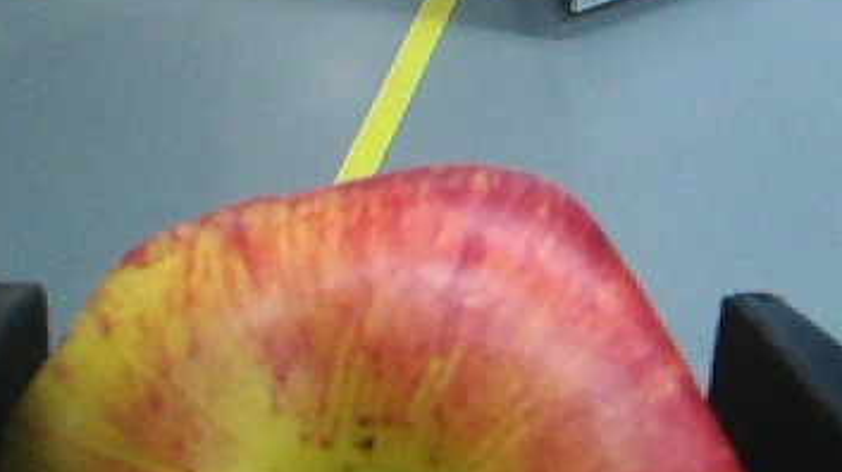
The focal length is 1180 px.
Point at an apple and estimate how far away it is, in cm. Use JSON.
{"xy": [378, 432], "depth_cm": 9.8}
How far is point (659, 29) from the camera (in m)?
1.89
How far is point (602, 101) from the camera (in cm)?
178.6
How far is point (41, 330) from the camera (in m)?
0.12
